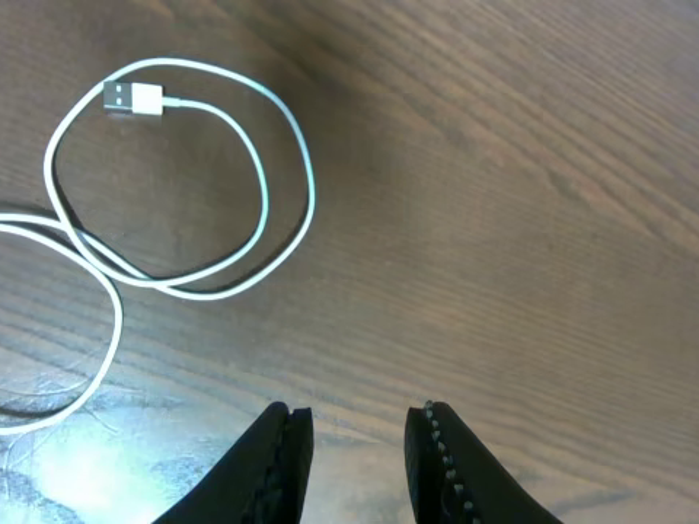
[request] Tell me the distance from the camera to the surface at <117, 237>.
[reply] Close to 226 mm.
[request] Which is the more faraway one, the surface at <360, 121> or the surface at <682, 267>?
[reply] The surface at <682, 267> is the farther one.
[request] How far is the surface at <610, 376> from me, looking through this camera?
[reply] Somewhere near 317 mm.
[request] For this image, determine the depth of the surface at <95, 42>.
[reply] Somewhere near 227 mm.
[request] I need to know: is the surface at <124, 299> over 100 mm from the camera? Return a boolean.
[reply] True
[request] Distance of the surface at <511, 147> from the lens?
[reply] It's roughly 300 mm from the lens.
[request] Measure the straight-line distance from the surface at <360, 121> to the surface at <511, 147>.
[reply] It comes to 103 mm.
